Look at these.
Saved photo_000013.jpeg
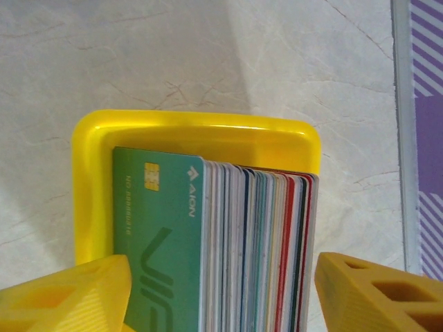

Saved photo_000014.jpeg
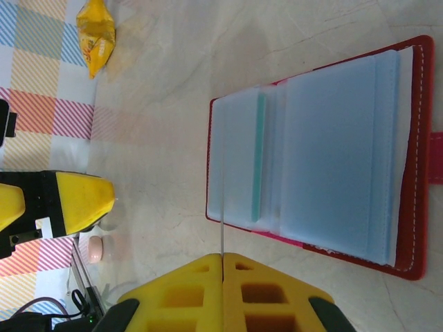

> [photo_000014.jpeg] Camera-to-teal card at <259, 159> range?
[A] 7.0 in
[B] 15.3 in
A
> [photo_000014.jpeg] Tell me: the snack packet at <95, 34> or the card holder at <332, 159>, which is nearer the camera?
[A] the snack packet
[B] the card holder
B
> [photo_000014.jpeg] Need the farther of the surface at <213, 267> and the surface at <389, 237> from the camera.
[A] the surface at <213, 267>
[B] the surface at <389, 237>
B
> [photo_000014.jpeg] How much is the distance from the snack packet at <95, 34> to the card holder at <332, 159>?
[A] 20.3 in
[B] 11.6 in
A
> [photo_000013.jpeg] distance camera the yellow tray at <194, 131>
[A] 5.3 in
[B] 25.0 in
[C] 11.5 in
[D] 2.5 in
A
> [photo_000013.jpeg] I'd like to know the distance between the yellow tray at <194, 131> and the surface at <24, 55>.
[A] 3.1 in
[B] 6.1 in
A
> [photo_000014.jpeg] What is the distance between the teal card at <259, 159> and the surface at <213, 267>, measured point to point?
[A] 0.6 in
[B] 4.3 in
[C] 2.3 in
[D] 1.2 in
B
